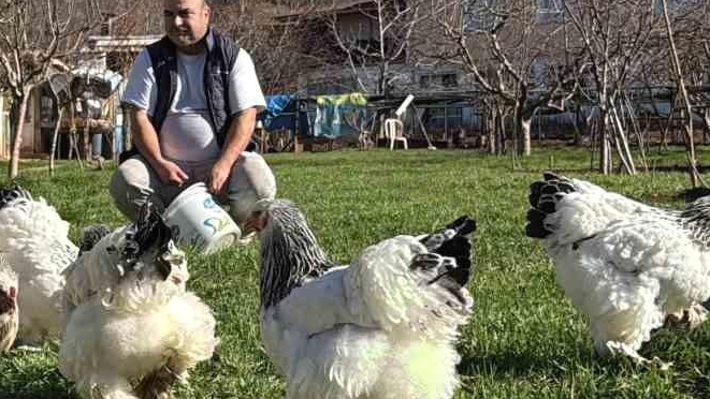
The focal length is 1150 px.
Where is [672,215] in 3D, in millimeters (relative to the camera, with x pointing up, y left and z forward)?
(-83, -1568, 6033)

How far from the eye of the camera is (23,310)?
237 inches

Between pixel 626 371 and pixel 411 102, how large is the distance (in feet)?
141

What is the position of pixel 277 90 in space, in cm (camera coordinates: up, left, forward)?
(495, 355, 5231)

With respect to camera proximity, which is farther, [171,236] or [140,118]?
[140,118]

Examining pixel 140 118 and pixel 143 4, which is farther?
pixel 143 4

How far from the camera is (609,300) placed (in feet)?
17.8

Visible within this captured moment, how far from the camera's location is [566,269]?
575cm

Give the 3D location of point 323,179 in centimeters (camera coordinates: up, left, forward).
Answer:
(34, 55, 1958)

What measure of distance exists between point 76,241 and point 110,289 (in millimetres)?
5124

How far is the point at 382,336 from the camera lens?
3810mm

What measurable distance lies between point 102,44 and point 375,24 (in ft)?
98.8

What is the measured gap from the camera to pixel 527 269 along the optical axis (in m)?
8.11

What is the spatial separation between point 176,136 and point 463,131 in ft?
139

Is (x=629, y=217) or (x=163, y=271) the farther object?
(x=629, y=217)

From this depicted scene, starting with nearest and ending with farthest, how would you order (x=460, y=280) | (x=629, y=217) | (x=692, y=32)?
(x=460, y=280), (x=629, y=217), (x=692, y=32)

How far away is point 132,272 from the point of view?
458 centimetres

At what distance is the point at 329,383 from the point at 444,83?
48.8m

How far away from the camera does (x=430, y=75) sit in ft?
172

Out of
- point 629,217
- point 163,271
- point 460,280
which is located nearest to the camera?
point 460,280

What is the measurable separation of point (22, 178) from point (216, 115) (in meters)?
12.1

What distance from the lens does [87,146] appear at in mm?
31213

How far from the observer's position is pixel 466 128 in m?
50.4
